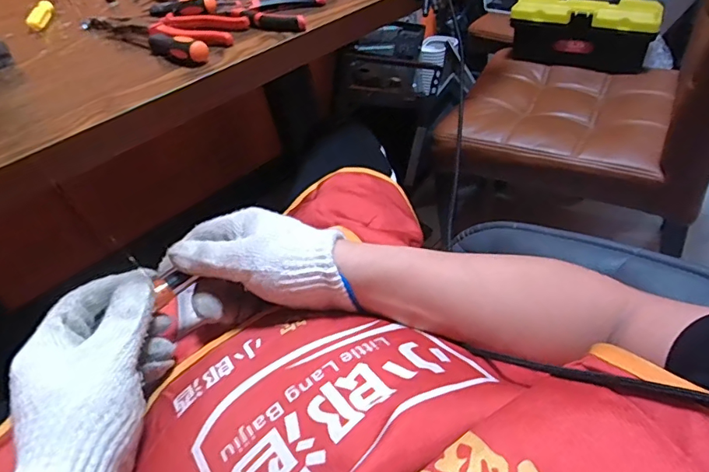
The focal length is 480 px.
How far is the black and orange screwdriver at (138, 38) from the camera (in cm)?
60.4
